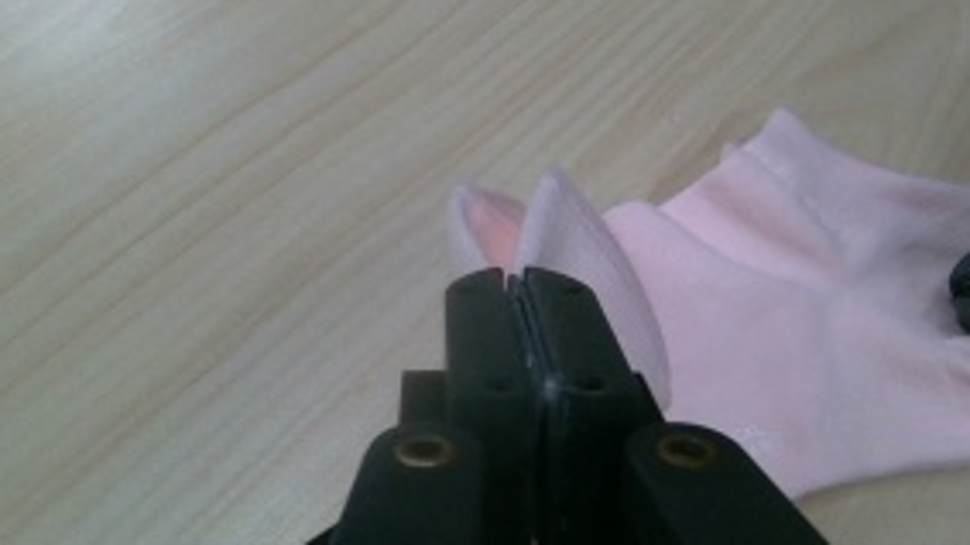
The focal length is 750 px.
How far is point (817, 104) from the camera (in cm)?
22.1
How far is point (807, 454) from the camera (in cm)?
17.0
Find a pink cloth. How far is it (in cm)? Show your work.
Pixel: (766, 282)
Endpoints: (731, 148), (800, 491)
Apparent span = sqrt((800 - 731)^2 + (491 - 148)^2) = 350 px
True span: about 8.8 cm
Distance from the camera = focal length * true span / apparent span = 750 * 8.8 / 350 = 18.9 cm
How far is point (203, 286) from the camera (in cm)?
18.7
